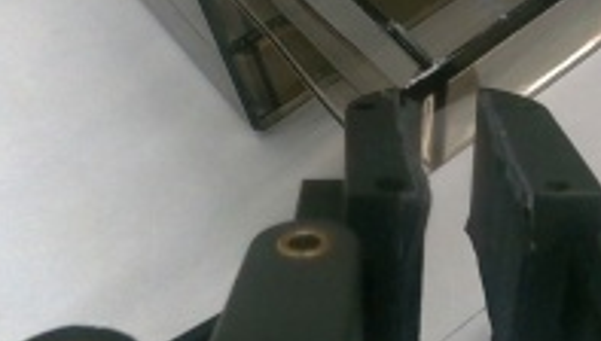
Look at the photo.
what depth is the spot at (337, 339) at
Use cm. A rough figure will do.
6 cm
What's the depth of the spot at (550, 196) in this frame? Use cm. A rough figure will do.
8 cm
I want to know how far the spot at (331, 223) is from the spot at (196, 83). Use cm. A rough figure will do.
15 cm
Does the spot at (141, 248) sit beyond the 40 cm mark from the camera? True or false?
false
